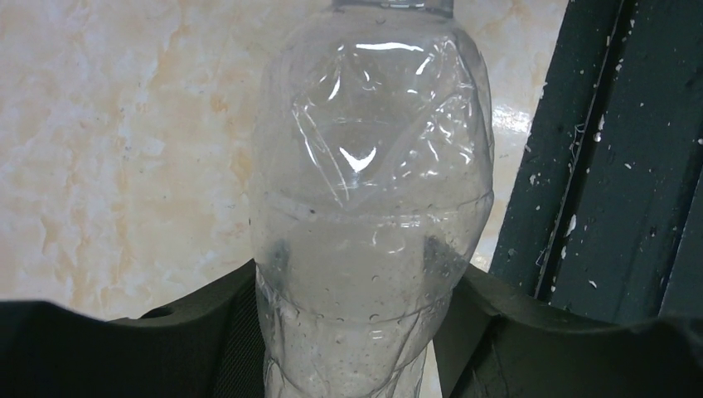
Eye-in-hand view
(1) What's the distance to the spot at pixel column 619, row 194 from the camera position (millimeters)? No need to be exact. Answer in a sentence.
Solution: Measured from the camera, the spot at pixel column 619, row 194 is 224mm away.
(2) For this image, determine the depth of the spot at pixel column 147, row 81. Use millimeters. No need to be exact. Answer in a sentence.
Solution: The distance from the camera to the spot at pixel column 147, row 81 is 254mm.
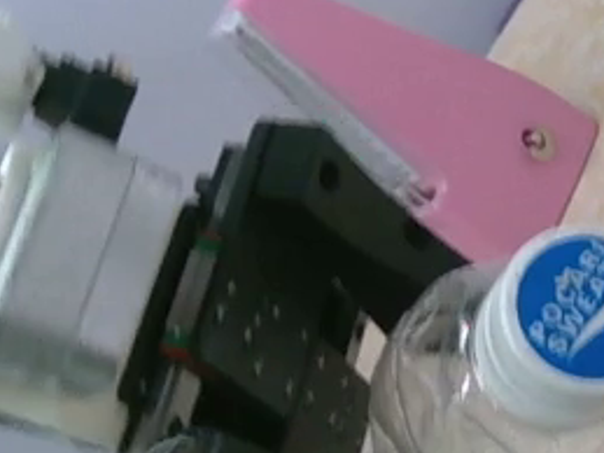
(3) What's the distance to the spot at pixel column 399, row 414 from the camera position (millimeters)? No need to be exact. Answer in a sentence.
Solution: Measured from the camera, the spot at pixel column 399, row 414 is 221mm away.
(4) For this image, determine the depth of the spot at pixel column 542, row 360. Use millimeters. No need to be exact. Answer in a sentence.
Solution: The distance from the camera to the spot at pixel column 542, row 360 is 154mm.
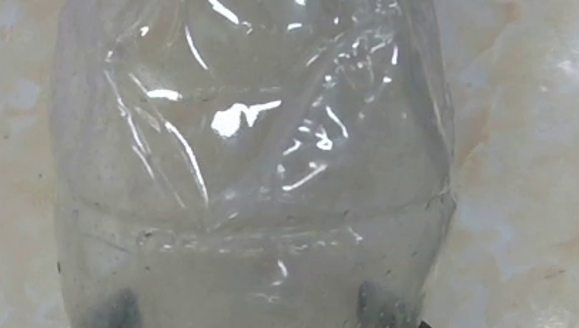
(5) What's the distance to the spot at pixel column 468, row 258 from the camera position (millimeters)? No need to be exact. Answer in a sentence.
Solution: Measured from the camera, the spot at pixel column 468, row 258 is 198mm away.
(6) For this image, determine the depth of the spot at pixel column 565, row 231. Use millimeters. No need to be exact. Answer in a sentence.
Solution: The distance from the camera to the spot at pixel column 565, row 231 is 192mm.
